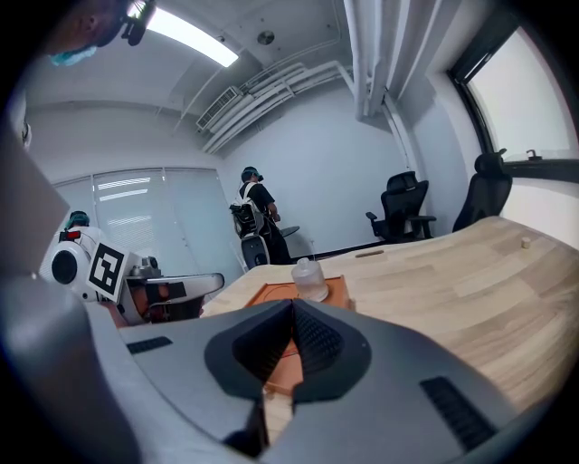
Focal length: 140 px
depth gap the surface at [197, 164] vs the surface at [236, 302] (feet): 5
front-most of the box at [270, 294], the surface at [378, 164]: box at [270, 294]
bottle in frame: yep
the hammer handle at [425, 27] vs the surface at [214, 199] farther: not visible
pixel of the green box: not in view
